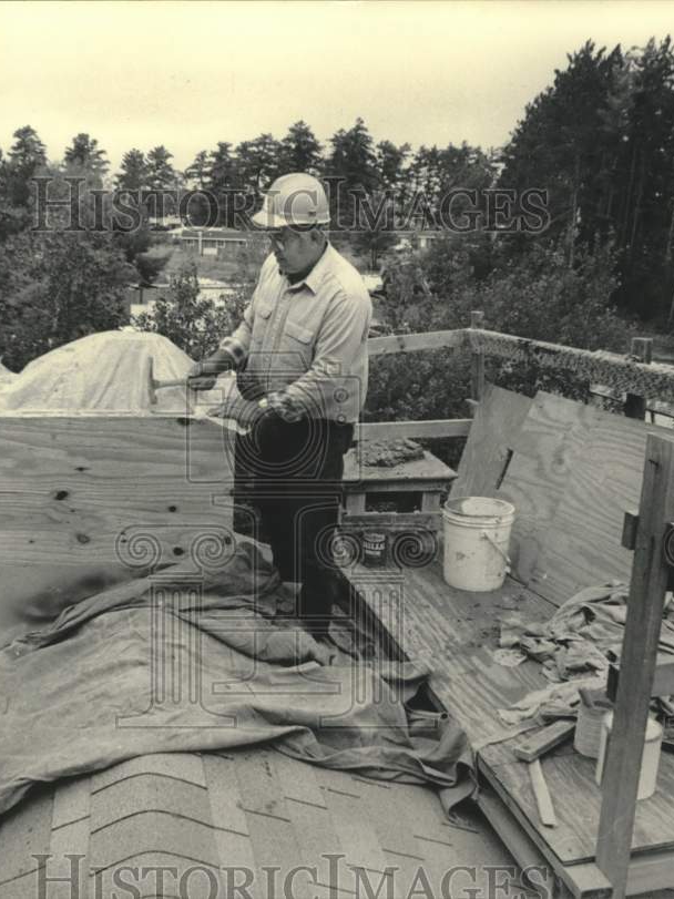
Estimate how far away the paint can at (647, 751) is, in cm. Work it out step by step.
Endpoints: (651, 715), (639, 801)
Physical size ≈ 28.0 cm
Size in pixels = √((651 − 639)² + (801 − 715)²) = 87 px
Focal length ≈ 820 px
Distance = focal length × physical size ÷ size in pixels = 820 × 28.0 ÷ 87 = 263.9 cm
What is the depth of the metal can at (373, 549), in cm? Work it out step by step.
Endpoints: (374, 532), (374, 567)
Physical size ≈ 19.9 cm
Size in pixels = 567 − 532 = 35 px
Distance = focal length × physical size ÷ size in pixels = 820 × 19.9 ÷ 35 = 466.2 cm
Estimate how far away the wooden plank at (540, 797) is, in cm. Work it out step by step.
Endpoints: (533, 760), (551, 828)
Physical size ≈ 23.0 cm
Size in pixels = √((551 − 533)² + (828 − 760)²) = 70 px
Distance = focal length × physical size ÷ size in pixels = 820 × 23.0 ÷ 70 = 269.4 cm
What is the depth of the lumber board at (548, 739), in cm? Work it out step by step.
Endpoints: (516, 759), (574, 723)
Physical size ≈ 24.7 cm
Size in pixels = √((574 − 516)² + (759 − 723)²) = 68 px
Distance = focal length × physical size ÷ size in pixels = 820 × 24.7 ÷ 68 = 297.9 cm
